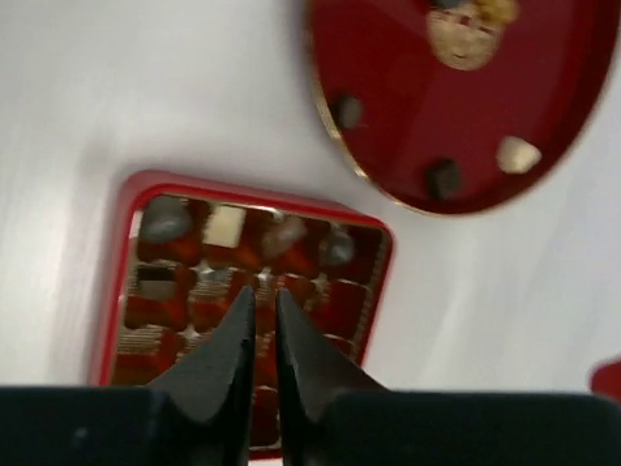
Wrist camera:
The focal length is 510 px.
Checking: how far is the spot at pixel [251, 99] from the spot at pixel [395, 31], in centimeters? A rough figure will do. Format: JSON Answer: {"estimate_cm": 12}
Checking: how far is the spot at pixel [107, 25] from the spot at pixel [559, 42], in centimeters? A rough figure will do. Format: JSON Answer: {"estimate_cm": 37}
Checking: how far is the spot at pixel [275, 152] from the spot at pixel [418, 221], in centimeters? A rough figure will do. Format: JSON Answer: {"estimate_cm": 15}
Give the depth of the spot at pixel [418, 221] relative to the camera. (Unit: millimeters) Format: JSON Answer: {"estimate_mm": 440}
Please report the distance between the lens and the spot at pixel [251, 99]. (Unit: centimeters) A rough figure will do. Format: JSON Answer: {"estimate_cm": 35}
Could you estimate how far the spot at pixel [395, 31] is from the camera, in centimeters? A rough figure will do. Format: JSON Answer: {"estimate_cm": 38}
